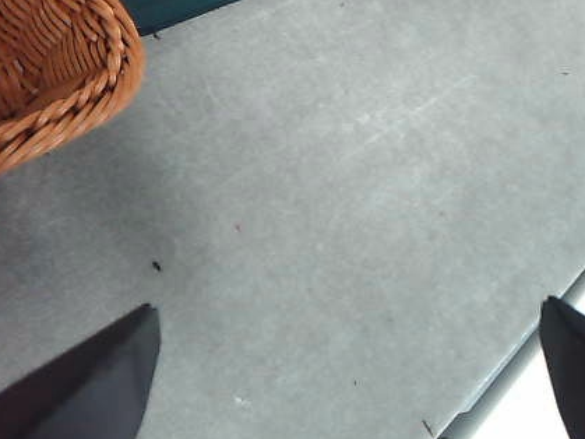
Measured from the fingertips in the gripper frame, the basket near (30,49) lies 0.145 meters to the left, 0.020 meters up and 0.180 meters forward.
